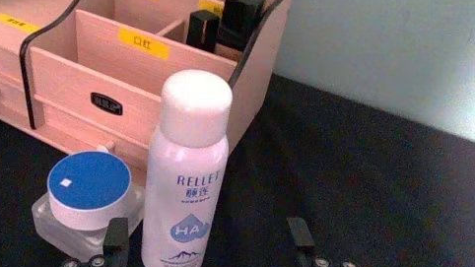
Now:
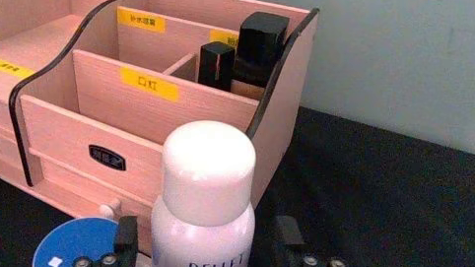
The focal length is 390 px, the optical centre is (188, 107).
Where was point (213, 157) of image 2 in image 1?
[200, 94]
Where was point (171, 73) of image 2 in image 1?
[163, 35]
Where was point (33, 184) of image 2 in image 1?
[35, 127]
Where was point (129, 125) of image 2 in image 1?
[123, 80]
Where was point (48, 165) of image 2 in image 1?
[51, 110]
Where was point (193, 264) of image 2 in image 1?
[181, 176]
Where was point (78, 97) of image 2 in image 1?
[78, 52]
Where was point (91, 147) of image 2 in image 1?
[92, 94]
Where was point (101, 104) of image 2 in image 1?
[99, 60]
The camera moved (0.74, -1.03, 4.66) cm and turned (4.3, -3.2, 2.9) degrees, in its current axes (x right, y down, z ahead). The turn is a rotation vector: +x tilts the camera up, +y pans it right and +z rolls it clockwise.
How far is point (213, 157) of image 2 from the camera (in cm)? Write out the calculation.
In image 1: (200, 94)
Lens distortion: small
Without the rotation = (200, 94) rotated by (-4.3, 3.2, -2.9) degrees = (222, 122)
Shift in y = 122 - 157 = -35 px
Pixels from centre = 122 - 107 = 15 px
Depth = (focal length * move down - pixels from centre * move ahead) / shift = (390 * (-1.03) - 15 * 4.66) / (-35) = (-401.7 - 69.9) / (-35) = -471.6 / (-35) = 13.5 cm
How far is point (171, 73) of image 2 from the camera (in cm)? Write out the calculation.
In image 1: (163, 35)
Lens distortion: small
Without the rotation = (163, 35) rotated by (-4.3, 3.2, -2.9) degrees = (182, 66)
Shift in x = 182 - 171 = 11 px
Pixels from centre = 182 - 188 = -6 px
Depth = (focal length * move right - pixels from centre * move ahead) / shift = (390 * 0.74 - (-6) * 4.66) / 11 = (288.6 - (-27.96)) / 11 = 316.56 / 11 = 28.8 cm
